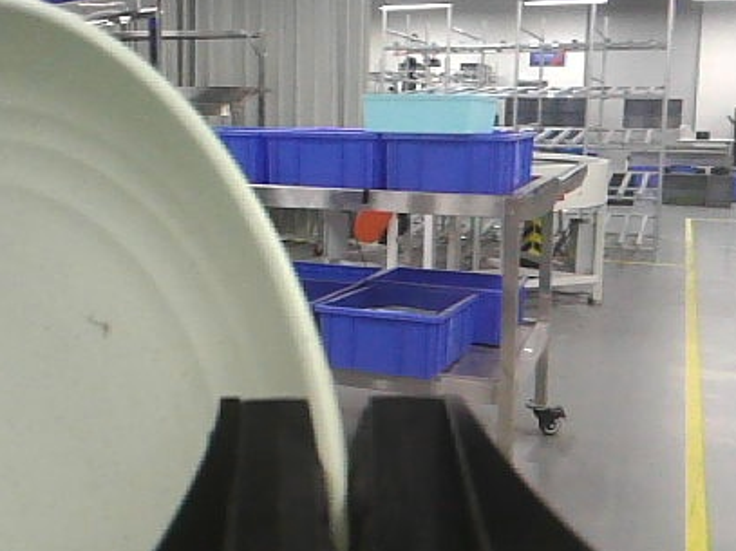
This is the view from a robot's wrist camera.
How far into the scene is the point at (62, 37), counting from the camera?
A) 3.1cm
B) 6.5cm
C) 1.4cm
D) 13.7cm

D

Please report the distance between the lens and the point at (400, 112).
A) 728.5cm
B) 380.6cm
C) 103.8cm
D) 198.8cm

D

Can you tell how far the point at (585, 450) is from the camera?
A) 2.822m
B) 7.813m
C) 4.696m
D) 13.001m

A

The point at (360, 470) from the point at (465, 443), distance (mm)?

12mm

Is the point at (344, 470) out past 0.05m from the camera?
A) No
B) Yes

B

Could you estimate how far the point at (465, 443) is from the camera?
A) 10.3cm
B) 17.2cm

A

